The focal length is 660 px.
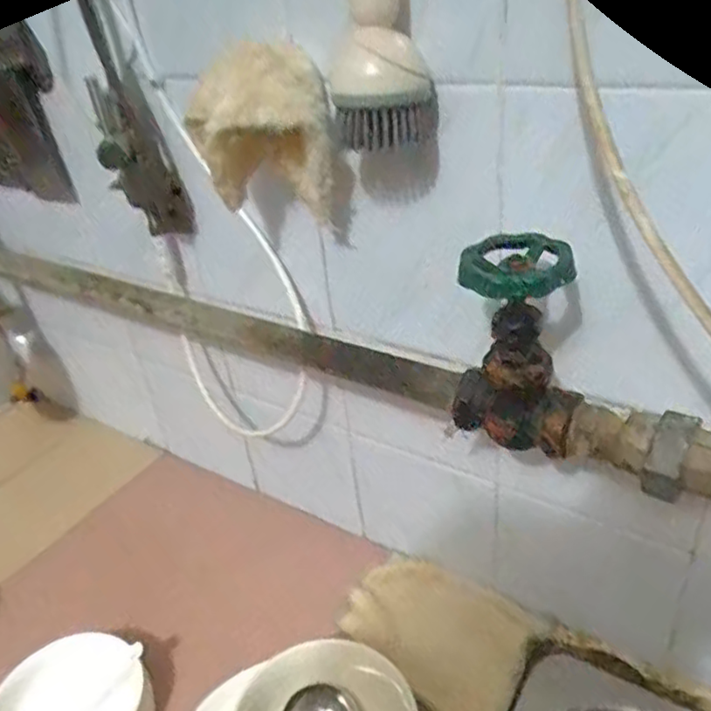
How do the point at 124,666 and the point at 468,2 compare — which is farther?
the point at 124,666

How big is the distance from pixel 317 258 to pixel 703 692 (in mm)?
457

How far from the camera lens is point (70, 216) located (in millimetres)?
767

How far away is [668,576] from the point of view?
19.43 inches

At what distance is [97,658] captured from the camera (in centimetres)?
57.1

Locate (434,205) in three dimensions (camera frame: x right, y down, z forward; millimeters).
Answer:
(53, -101, 445)

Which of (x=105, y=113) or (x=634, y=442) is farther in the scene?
(x=105, y=113)

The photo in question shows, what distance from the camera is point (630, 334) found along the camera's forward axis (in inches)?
16.16

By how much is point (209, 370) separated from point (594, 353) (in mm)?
388

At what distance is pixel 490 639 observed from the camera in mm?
577

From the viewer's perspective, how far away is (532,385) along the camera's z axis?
15.14 inches

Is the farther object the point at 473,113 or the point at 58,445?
the point at 58,445

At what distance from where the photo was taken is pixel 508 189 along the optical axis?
411mm

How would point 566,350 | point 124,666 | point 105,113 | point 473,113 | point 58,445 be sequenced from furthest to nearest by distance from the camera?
point 58,445 > point 124,666 > point 105,113 > point 566,350 > point 473,113

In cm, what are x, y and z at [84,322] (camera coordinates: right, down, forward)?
(-33.3, -4.0, 81.4)

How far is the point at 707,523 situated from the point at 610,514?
67 mm

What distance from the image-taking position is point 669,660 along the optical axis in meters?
0.528

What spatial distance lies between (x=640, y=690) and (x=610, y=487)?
0.693 ft

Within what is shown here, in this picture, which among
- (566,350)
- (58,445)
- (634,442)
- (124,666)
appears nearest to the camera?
(634,442)

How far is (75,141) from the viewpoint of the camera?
2.237 ft

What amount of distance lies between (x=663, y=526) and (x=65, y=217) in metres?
0.680

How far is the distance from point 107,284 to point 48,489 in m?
0.362

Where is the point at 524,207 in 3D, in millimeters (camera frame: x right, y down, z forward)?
(104, -92, 409)
